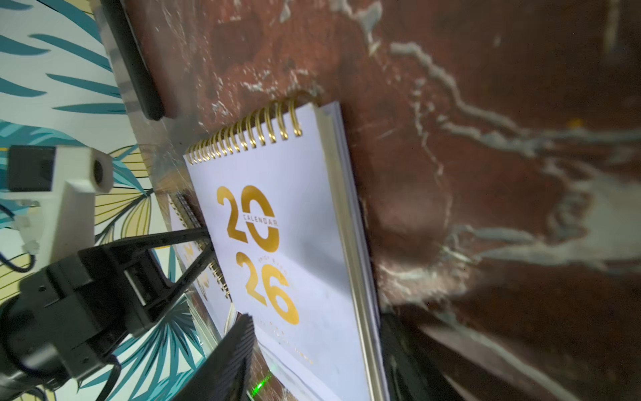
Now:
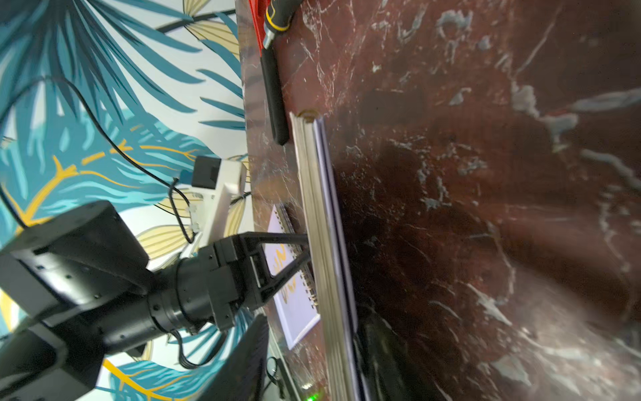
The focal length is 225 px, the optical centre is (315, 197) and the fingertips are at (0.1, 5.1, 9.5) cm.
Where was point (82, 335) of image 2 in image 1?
out of view
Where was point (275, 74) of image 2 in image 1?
[126, 27]
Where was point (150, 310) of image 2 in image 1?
out of view
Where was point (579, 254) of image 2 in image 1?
[406, 166]
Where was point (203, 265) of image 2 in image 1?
[30, 302]
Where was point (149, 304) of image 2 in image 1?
out of view
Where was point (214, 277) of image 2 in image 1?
[54, 314]
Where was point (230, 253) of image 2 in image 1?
[77, 275]
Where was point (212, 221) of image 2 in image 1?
[53, 235]
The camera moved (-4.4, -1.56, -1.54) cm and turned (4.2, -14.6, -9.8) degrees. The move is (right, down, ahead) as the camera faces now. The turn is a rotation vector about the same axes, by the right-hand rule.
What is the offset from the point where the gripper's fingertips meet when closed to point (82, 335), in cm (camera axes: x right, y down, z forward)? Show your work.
Same point in image 1: out of view, so can't triangulate
Depth ~ 18.3 cm
Right of the camera ~ -18.9 cm
Down from the camera ~ 10.5 cm
Offset = (right, down, depth) - fingertips = (-18.9, 10.5, 18.3) - (0.1, 5.1, 9.5) = (-19.0, 5.4, 8.8) cm
Would closing now pinch that exact spot? no
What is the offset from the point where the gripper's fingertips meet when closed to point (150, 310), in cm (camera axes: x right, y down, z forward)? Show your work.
Same point in image 1: out of view, so can't triangulate
Depth ~ 19.2 cm
Right of the camera ~ -14.1 cm
Down from the camera ~ 9.0 cm
Offset = (right, down, depth) - fingertips = (-14.1, 9.0, 19.2) - (0.1, 5.1, 9.5) = (-14.2, 3.9, 9.7) cm
Would closing now pinch that exact spot? no
